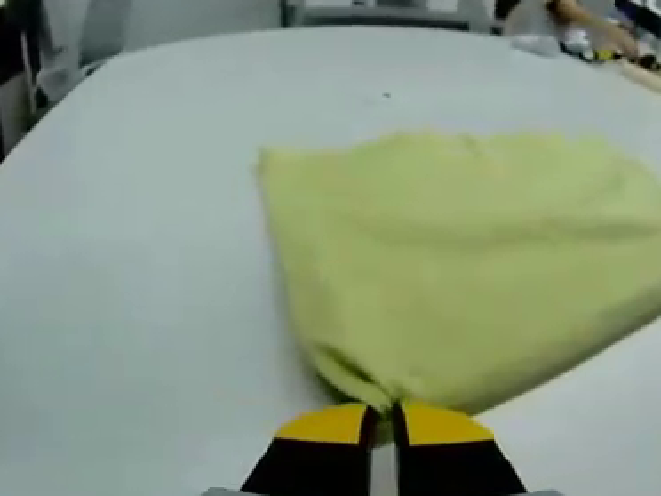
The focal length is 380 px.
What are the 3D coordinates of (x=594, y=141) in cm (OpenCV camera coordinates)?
(28.0, -11.5, 32.2)

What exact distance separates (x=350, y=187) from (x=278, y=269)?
0.229ft

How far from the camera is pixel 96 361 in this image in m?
0.150

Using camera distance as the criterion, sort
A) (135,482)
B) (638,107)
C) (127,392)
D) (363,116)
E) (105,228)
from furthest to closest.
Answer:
(638,107) → (363,116) → (105,228) → (127,392) → (135,482)

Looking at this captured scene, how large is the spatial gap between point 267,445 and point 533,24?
57.33 inches

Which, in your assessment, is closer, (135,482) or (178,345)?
(135,482)

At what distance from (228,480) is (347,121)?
310 mm

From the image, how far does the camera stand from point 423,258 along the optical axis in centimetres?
17.6

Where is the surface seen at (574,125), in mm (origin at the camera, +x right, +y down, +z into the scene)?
(296, -151, 376)

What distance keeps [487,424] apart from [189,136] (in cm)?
32.8

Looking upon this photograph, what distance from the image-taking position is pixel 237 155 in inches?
11.55

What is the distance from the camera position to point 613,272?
0.164 meters

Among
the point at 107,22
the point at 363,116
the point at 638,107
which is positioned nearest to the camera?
the point at 363,116

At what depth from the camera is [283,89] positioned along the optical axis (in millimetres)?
423

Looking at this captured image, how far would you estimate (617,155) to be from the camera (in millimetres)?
293

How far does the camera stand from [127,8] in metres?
1.374

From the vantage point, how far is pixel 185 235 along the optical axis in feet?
0.718

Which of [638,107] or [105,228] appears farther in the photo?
[638,107]

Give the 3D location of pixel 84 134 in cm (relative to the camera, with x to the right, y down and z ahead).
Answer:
(-29.1, -12.4, 35.6)

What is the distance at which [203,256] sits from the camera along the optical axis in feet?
0.670

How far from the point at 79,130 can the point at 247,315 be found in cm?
37.3

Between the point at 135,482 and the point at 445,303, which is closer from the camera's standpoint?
the point at 135,482

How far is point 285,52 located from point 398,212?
51.7 cm
